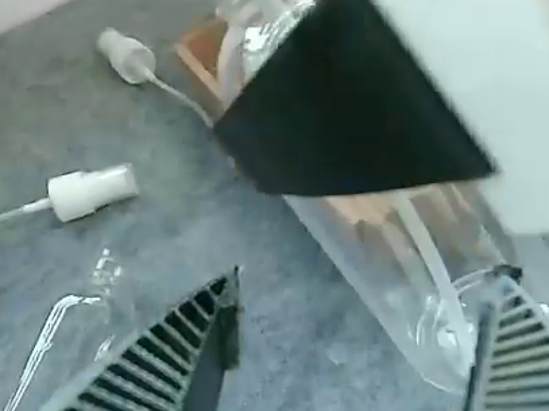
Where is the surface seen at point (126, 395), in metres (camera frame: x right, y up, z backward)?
(-0.023, -0.030, -0.095)

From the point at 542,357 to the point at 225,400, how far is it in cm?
16.0

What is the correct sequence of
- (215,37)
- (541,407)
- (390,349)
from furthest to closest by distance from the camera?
1. (215,37)
2. (390,349)
3. (541,407)

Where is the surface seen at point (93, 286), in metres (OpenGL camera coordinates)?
(-0.083, -0.037, -0.279)

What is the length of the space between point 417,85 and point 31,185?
0.947ft

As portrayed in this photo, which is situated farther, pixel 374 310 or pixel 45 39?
pixel 45 39

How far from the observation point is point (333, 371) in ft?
0.766

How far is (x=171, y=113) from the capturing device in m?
0.333

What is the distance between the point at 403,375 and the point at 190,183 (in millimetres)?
137

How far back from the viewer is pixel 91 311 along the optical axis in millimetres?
271

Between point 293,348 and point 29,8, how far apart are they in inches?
12.54

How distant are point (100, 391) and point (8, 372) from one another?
0.195 meters

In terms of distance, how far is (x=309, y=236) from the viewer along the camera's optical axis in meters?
0.271

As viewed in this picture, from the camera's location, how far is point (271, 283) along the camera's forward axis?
0.261 metres

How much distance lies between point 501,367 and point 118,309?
8.01 inches

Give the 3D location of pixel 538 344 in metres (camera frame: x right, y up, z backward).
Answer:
(0.043, -0.022, -0.101)

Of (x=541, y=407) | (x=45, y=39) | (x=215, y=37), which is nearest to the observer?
(x=541, y=407)

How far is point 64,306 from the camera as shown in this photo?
276mm

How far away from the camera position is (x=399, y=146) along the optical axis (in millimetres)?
83

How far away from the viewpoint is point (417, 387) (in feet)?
0.736

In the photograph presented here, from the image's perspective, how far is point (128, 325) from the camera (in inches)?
10.37

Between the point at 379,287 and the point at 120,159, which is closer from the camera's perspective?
the point at 379,287

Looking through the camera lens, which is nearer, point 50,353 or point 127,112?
point 50,353
